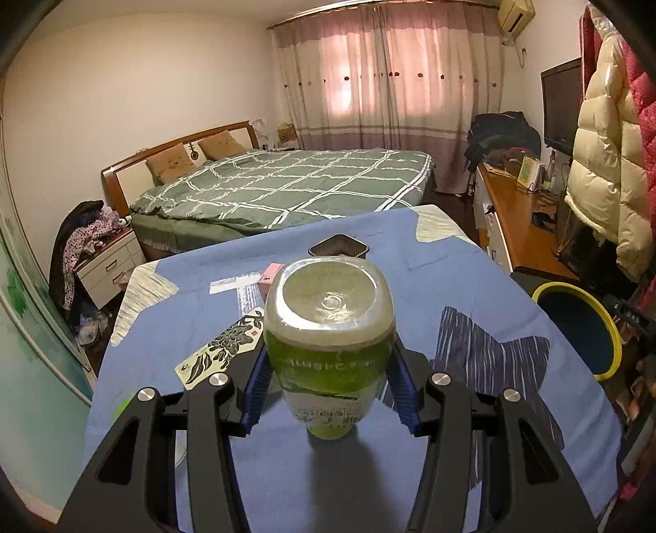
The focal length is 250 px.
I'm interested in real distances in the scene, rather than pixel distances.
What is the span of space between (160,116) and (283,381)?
2.796 m

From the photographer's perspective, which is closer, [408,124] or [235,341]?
[235,341]

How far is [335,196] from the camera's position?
117.9 centimetres

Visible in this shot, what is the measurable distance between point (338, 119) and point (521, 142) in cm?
225.8

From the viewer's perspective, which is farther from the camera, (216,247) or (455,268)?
(216,247)

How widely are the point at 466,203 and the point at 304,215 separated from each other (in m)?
2.354

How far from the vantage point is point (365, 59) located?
89.26 inches

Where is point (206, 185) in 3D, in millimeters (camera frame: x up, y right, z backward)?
(685, -954, -1796)

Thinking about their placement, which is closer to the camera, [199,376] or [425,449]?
[425,449]

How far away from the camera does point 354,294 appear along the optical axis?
0.098m

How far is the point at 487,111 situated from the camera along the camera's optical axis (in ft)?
6.748

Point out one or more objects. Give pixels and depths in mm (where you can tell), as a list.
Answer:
- pink carton [271,276]
- dark ribbed tray [338,247]: 372 mm

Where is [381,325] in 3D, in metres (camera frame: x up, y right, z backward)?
(-0.020, 0.020, -0.087)

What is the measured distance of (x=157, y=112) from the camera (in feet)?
5.576

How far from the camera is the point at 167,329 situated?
11.70 inches

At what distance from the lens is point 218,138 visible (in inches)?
91.40

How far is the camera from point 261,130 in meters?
2.990

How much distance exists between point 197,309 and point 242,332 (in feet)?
0.466
